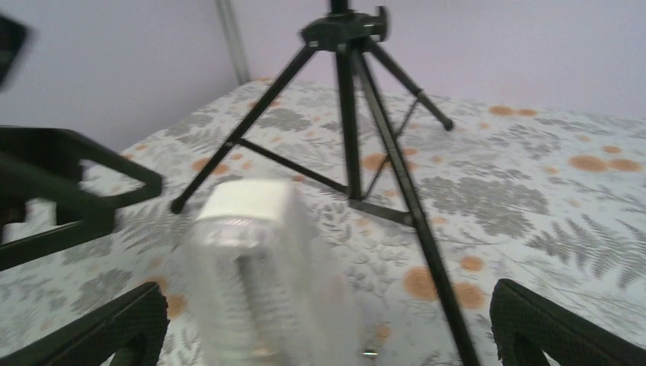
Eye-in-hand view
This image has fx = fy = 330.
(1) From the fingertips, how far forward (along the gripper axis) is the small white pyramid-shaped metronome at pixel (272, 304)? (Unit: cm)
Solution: 3.4
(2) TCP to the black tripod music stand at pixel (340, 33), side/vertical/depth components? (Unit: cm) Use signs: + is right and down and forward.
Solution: [+0.5, -7.0, +21.5]
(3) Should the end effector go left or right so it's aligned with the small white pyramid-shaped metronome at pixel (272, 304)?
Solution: left
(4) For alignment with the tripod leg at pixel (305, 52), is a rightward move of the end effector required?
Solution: No.
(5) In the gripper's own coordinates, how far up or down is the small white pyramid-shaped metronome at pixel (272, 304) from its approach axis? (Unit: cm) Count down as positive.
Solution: +3.6
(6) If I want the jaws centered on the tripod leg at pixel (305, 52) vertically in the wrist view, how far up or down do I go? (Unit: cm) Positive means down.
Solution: -5.4
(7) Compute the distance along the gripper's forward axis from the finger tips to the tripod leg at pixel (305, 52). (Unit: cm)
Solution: 24.2
